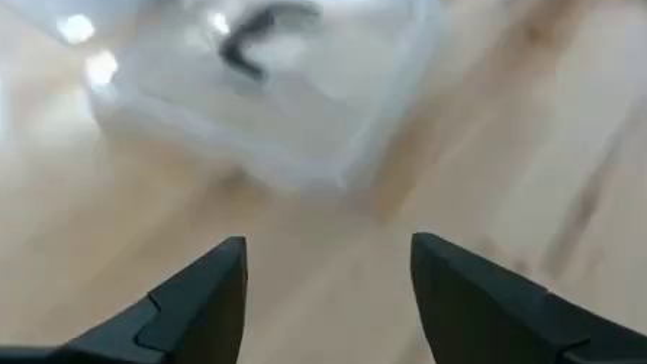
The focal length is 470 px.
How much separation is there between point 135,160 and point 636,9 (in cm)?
48.9

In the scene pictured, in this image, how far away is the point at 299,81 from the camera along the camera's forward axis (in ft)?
1.086

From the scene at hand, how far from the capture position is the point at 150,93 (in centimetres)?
30.1

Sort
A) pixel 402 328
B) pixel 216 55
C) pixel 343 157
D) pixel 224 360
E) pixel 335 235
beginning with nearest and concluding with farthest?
pixel 224 360 → pixel 402 328 → pixel 335 235 → pixel 343 157 → pixel 216 55

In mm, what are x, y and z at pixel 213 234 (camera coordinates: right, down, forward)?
(-56, 27, 238)

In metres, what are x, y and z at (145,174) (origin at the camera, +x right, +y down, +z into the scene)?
(-0.100, -0.004, 0.256)

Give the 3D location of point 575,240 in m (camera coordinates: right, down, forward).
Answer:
(0.137, 0.032, 0.271)

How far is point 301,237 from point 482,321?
6.81 inches

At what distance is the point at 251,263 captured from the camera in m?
0.230

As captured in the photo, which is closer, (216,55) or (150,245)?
(150,245)

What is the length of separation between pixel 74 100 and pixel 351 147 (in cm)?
17.9

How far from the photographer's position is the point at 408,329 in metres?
0.220

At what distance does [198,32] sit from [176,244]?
0.194 m

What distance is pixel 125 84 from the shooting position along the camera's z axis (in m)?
0.303

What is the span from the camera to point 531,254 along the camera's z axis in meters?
0.259

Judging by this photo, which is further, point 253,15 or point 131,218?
point 253,15

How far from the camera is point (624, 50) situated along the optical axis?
42.3 cm

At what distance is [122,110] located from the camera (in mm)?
287

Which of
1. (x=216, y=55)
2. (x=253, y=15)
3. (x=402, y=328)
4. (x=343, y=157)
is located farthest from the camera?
(x=253, y=15)

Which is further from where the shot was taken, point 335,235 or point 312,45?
point 312,45

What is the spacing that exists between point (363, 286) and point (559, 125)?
0.199 meters

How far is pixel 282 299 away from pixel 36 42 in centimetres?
26.5

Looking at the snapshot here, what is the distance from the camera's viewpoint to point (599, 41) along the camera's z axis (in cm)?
42.7
